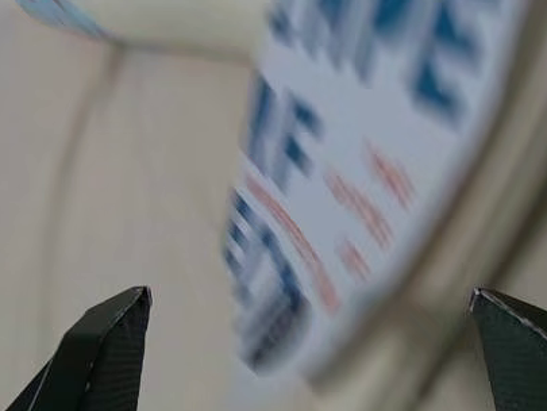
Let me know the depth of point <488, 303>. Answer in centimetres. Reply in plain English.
From the lens, point <488, 303> is about 10 cm away.
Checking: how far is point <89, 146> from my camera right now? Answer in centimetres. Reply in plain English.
From where the picture was taken, point <89, 146> is about 45 cm away.
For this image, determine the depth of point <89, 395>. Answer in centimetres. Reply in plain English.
Point <89, 395> is at a depth of 7 cm.
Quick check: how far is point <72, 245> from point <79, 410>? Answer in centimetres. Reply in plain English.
The 3D distance between point <72, 245> and point <79, 410> comes to 36 cm.
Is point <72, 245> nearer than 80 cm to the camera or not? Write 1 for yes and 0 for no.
1
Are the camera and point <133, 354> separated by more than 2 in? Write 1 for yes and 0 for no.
1
